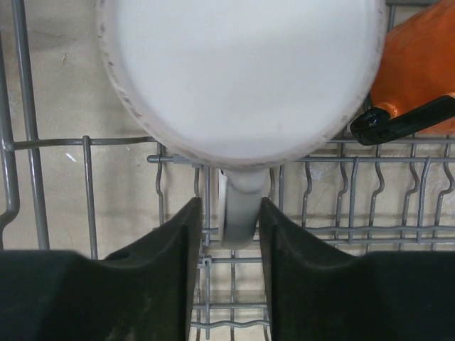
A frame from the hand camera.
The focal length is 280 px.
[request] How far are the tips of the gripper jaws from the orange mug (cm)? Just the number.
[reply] 12.8
